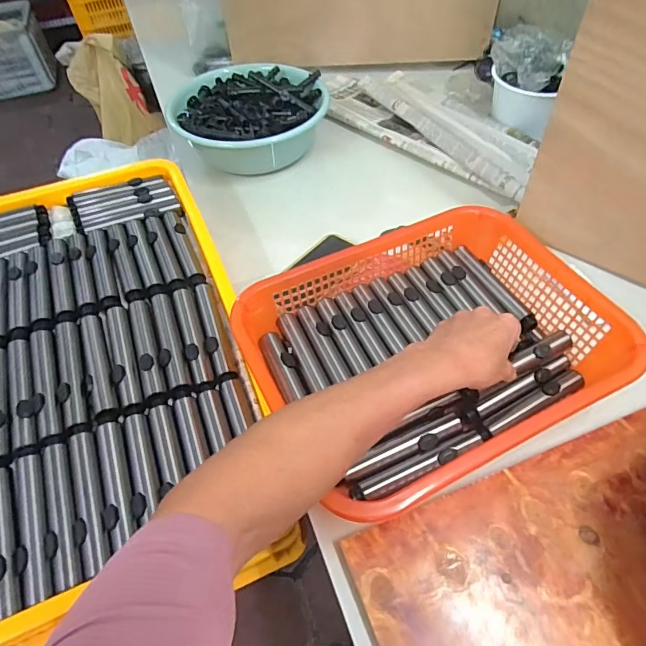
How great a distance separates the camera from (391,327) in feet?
1.808

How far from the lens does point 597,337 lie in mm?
520

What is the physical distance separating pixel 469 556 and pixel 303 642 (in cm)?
70.4

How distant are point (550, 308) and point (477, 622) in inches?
14.10

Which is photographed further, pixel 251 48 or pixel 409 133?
pixel 251 48

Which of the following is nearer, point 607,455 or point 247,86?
point 607,455

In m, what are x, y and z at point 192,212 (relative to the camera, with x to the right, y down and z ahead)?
(-0.196, -0.165, 0.686)

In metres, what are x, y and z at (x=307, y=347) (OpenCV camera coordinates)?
(-0.018, 0.029, 0.536)

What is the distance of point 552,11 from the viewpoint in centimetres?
86.0

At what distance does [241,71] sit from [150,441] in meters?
0.745

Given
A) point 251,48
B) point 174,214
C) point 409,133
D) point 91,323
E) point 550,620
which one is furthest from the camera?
point 251,48

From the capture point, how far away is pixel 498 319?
1.454ft

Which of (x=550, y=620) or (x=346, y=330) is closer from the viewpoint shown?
(x=550, y=620)

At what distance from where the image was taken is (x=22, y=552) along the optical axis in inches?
16.39

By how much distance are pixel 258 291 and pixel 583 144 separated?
0.453 m

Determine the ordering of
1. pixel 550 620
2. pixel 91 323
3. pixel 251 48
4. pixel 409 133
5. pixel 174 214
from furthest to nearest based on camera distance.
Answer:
1. pixel 251 48
2. pixel 409 133
3. pixel 174 214
4. pixel 91 323
5. pixel 550 620

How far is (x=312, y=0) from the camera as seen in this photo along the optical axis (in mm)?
1017

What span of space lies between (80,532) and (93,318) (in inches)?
10.04

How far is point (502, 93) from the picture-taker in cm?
85.8

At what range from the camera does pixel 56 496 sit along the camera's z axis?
0.444 metres

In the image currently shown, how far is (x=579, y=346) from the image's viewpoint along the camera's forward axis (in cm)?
54.0

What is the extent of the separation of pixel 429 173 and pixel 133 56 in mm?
1254

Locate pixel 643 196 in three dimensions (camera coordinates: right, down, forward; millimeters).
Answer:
(407, -161, 579)
